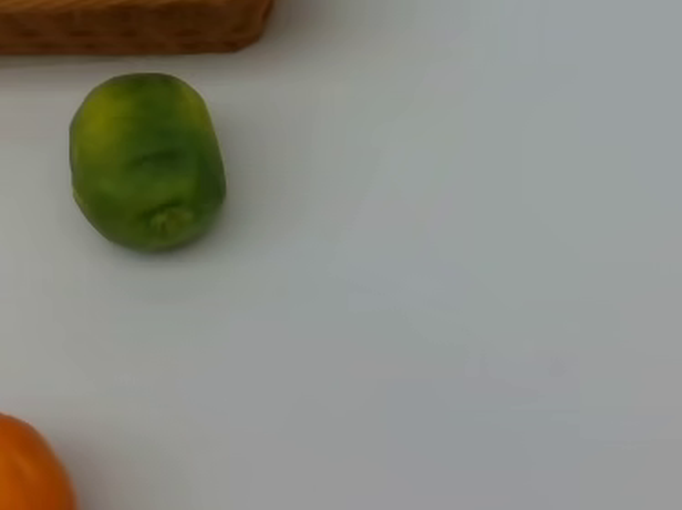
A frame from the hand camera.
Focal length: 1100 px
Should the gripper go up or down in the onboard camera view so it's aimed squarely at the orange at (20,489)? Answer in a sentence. Go down to aim at the orange at (20,489).
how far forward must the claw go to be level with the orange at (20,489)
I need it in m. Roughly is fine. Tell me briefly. 0.17 m more.
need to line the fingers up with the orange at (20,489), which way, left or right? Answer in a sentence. It's left for the orange at (20,489).
